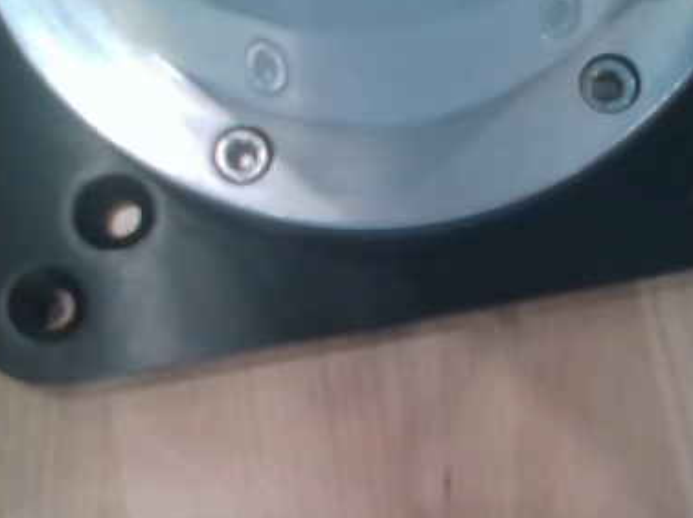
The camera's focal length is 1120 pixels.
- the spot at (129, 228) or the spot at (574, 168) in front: spot at (574, 168)
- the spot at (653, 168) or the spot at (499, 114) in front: spot at (499, 114)
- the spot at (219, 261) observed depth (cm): 17.2
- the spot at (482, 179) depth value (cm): 15.5
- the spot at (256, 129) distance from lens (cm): 15.1
